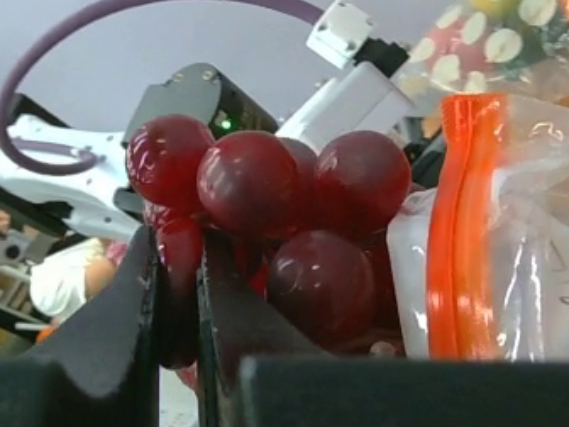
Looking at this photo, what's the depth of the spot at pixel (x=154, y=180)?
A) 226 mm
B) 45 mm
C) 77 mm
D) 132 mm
D
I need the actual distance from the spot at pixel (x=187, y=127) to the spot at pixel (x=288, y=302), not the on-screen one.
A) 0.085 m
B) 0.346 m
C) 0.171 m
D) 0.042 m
D
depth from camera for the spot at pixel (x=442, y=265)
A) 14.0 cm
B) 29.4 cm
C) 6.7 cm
A
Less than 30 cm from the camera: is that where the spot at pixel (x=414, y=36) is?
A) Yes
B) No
B
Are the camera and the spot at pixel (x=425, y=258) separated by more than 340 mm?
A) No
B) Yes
A
